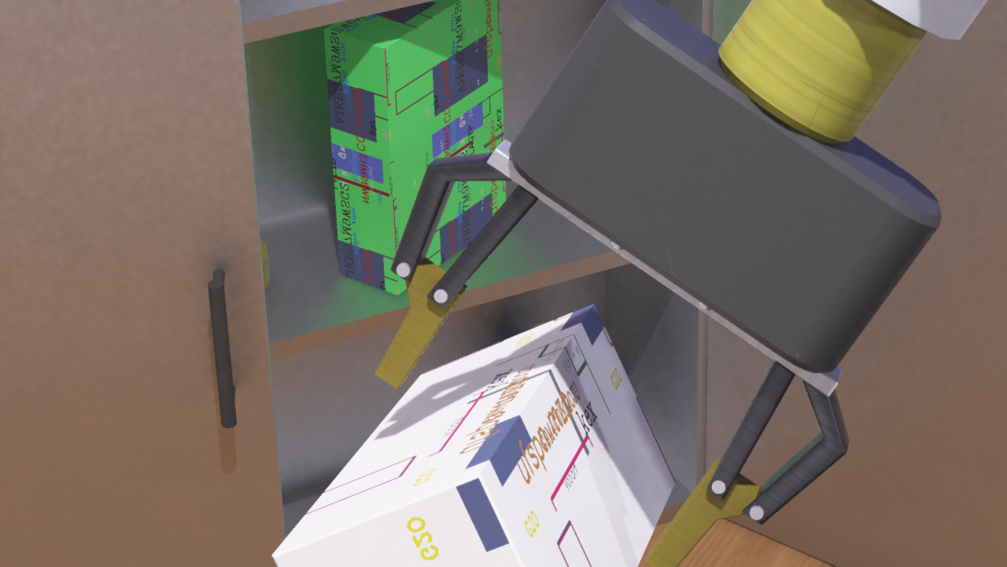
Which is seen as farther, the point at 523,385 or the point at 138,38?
the point at 138,38

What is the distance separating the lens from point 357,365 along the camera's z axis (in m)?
2.421

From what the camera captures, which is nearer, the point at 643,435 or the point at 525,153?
the point at 525,153

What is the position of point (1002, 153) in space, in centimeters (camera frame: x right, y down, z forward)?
(37.4, -9.7, 206.2)

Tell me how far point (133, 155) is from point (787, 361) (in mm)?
1027

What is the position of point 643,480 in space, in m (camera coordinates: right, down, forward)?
(0.050, 0.070, 0.980)

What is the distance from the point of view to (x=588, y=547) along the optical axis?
0.889m

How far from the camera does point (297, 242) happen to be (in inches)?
89.85

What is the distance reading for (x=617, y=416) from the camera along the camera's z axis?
980mm

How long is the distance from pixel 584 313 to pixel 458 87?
120.5 cm

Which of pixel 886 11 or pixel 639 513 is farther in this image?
pixel 639 513

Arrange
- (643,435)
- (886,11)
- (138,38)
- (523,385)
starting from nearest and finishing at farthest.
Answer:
(886,11) < (523,385) < (643,435) < (138,38)

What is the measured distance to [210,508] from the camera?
2.004 m

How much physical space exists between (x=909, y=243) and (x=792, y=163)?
1.75 inches

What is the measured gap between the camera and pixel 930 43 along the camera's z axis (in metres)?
2.060

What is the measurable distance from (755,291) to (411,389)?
183mm

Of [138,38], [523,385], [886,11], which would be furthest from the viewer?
[138,38]

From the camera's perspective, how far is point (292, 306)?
7.207 feet

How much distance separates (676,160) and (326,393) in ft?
5.179

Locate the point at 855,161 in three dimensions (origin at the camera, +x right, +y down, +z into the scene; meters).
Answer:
(0.110, -0.038, 0.863)

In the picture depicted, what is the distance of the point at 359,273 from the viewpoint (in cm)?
222.1

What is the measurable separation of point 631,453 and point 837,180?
0.165 meters

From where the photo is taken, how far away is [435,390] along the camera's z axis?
0.984m
